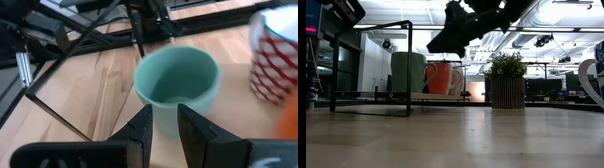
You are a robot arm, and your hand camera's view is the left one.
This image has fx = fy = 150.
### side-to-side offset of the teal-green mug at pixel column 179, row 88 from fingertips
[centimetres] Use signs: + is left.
-2.8

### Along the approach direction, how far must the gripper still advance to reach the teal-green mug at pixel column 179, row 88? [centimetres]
10.4

